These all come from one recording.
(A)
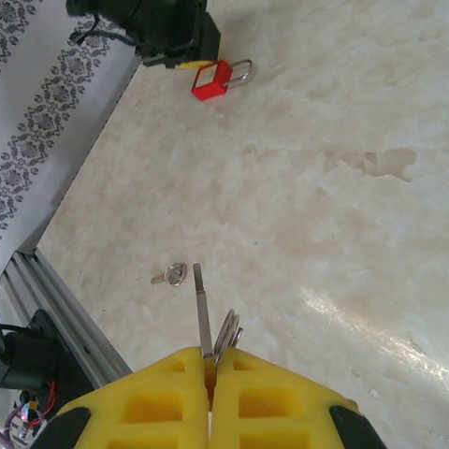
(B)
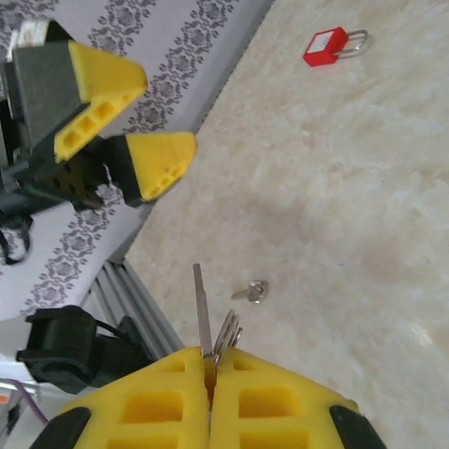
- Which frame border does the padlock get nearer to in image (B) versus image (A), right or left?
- Right.
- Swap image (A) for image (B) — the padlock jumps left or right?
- Right.
